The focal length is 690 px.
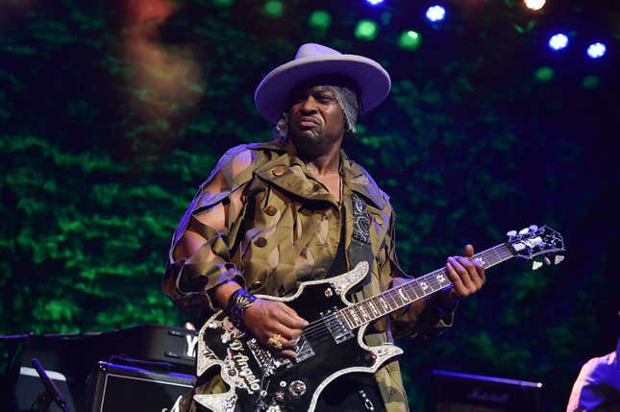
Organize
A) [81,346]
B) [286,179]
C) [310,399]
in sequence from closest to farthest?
1. [310,399]
2. [286,179]
3. [81,346]

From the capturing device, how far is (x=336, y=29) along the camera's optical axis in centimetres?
629

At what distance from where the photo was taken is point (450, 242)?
619 centimetres

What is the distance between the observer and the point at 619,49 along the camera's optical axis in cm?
630

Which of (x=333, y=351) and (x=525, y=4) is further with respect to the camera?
(x=525, y=4)

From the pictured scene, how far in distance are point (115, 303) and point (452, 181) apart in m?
3.14

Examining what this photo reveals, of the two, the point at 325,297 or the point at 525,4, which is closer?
the point at 325,297

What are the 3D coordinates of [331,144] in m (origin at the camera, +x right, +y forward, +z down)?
(0.10, 3.19, -0.29)

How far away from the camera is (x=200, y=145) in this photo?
19.6 ft

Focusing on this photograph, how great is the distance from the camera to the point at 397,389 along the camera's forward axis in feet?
8.84

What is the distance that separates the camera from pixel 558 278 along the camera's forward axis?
20.2 feet

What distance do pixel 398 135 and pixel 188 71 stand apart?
6.46 ft

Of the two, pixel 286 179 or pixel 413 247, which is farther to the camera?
pixel 413 247

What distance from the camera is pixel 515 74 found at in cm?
641

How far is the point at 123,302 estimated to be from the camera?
5609 mm

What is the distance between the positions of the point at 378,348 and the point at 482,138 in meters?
4.22

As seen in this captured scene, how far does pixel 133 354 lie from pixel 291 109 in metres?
2.11

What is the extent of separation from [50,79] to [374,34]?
2.87m

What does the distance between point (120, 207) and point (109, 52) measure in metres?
1.36

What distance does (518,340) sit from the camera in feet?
19.8

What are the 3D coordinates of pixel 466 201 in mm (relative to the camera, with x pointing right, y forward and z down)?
(1428, 6254, -44)

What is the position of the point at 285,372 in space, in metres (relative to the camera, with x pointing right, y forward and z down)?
(-0.08, 2.40, 0.58)

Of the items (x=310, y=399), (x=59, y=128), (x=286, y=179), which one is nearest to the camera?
(x=310, y=399)
